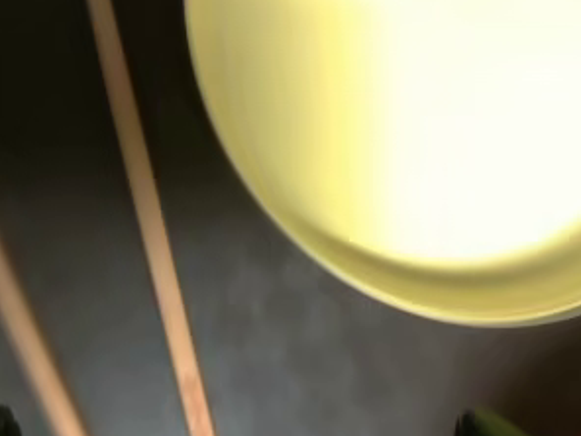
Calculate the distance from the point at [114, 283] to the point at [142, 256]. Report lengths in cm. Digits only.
1.1

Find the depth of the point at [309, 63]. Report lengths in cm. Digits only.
19.5

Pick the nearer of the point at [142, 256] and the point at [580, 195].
point at [142, 256]

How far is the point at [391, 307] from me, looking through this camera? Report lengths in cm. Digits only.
20.3

